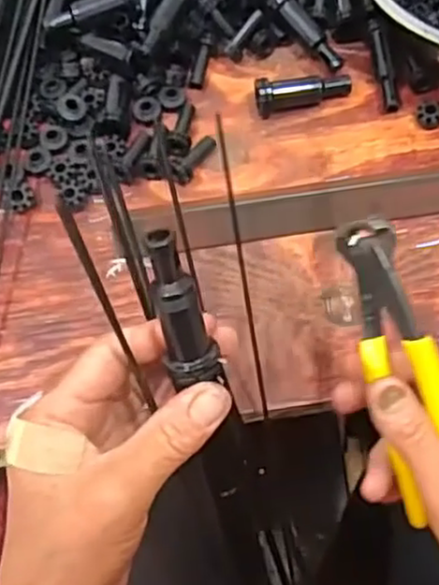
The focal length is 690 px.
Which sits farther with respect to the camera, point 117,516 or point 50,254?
point 50,254

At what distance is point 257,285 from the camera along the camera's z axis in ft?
1.428

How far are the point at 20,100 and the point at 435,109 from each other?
0.283 meters

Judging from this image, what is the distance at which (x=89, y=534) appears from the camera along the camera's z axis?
27.0 cm

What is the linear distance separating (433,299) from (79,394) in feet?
0.747

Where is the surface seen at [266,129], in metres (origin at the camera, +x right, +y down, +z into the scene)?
(0.033, -0.113, 0.476)

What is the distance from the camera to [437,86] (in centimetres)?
47.4

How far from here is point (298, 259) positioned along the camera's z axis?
439 millimetres

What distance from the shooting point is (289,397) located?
0.408 meters

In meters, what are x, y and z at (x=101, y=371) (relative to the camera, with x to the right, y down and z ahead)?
(-0.050, 0.033, 0.302)

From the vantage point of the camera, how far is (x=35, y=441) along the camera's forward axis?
0.959 feet

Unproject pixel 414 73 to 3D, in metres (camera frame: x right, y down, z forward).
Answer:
(0.135, -0.152, 0.465)

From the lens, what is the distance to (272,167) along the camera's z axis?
0.462 m

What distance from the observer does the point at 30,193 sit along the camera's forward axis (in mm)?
468

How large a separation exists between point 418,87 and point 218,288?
19.9cm

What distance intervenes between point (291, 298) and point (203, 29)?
0.204 metres

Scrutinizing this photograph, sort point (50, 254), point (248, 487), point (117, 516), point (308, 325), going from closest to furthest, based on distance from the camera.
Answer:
point (117, 516) → point (308, 325) → point (50, 254) → point (248, 487)

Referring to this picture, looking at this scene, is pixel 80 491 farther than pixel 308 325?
No

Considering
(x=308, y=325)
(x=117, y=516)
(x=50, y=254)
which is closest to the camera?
(x=117, y=516)

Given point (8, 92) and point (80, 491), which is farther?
point (8, 92)

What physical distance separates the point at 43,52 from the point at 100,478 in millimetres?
335

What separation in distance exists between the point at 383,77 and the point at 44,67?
0.238 meters

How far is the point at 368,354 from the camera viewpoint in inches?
13.48
